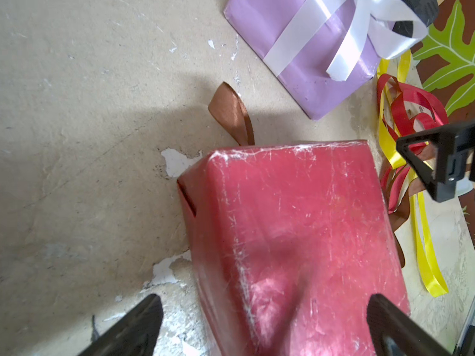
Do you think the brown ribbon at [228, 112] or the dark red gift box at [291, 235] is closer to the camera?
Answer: The dark red gift box is the nearer one.
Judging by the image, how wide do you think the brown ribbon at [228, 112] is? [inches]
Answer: Around 1.0 in across.
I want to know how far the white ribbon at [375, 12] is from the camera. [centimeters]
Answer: It's about 18.0 cm away.
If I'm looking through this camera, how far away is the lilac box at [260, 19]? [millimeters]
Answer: It's about 190 mm away.
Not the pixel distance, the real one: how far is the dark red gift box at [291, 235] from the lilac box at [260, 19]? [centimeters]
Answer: About 18.4 cm apart.
